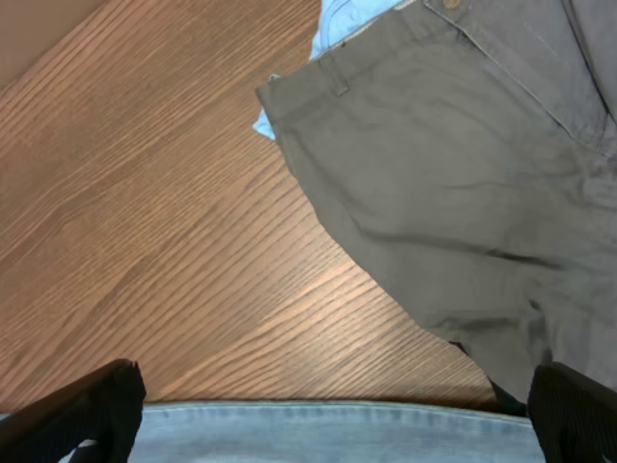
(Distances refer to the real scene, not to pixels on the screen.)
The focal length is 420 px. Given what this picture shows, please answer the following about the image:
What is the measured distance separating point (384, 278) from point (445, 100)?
0.514 feet

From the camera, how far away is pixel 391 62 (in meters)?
0.354

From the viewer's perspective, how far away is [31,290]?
461 millimetres

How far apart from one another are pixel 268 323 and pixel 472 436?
20.3 centimetres

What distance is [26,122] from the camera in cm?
47.1

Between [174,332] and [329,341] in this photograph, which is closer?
[329,341]

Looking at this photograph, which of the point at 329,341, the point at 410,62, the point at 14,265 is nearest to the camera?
the point at 410,62

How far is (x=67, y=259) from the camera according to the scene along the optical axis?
452mm

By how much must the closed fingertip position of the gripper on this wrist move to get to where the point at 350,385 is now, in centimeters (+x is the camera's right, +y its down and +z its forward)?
(3.2, 10.5, 28.1)

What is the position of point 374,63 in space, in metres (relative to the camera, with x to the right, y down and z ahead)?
(0.058, -0.145, 0.356)

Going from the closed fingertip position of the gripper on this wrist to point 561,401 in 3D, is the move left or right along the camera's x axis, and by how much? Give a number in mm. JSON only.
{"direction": "right", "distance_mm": 44}

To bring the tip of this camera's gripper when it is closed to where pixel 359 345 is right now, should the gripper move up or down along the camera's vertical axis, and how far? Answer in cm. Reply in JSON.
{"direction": "down", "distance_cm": 6.8}

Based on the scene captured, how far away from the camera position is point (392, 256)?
330mm

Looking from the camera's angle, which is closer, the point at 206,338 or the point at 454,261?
the point at 454,261

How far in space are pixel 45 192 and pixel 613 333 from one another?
1.814 feet

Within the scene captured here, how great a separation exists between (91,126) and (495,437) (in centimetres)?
48.9

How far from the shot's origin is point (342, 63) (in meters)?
0.360

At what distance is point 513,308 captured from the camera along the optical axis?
0.316m

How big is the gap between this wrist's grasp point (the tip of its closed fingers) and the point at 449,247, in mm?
254

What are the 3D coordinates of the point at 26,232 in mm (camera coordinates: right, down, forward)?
(-302, 1, 466)

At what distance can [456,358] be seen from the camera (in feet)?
1.163

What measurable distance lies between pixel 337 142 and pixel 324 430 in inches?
10.12

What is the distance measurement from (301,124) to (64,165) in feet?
0.890

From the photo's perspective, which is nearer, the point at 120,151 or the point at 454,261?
the point at 454,261

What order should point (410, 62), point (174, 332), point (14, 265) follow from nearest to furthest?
point (410, 62), point (174, 332), point (14, 265)

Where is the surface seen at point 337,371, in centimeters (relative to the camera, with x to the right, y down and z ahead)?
(2.7, 12.7, 37.9)

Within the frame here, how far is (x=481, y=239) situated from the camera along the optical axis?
1.058 ft
